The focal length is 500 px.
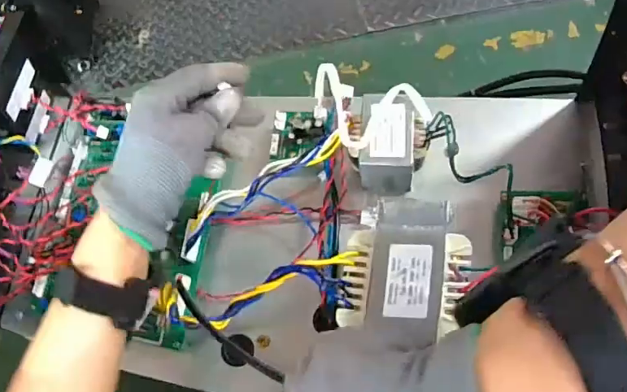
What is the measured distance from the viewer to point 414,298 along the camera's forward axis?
33.3cm

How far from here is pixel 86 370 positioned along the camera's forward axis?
0.272 m

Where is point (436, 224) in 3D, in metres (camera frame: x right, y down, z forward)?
(0.089, 0.022, 0.353)

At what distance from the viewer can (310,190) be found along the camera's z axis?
477mm

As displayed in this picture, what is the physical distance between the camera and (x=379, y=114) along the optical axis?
17.04 inches

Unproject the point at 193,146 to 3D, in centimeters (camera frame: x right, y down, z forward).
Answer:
(-7.8, -3.2, 32.1)

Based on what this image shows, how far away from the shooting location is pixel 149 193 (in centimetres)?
29.7

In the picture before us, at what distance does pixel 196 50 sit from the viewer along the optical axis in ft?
3.586

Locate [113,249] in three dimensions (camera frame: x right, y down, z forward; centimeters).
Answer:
(-12.0, 3.5, 28.8)

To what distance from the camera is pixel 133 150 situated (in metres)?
0.296

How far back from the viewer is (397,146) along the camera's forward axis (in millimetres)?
425

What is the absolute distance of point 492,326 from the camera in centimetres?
18.4
